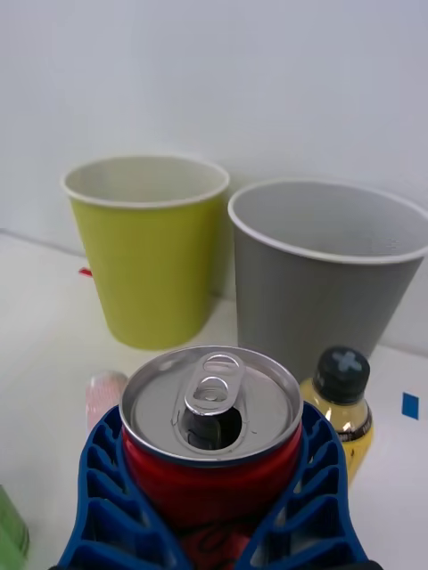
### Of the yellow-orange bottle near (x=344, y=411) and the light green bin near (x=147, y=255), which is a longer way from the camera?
the light green bin

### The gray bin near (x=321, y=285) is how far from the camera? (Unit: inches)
11.9 in

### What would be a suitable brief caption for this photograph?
Gripper holding a can near two bins

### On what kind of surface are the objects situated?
The objects are situated on a plain white surface in front of a pale wall.

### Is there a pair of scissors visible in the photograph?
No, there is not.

